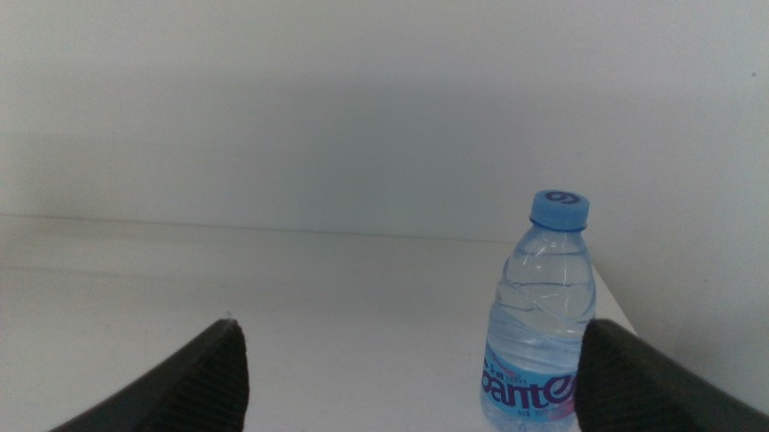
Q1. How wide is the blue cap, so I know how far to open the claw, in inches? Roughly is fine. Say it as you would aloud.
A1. One inch

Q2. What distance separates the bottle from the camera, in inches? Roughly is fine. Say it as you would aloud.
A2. Thirteen inches

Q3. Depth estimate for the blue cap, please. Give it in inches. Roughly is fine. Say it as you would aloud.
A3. Twelve inches

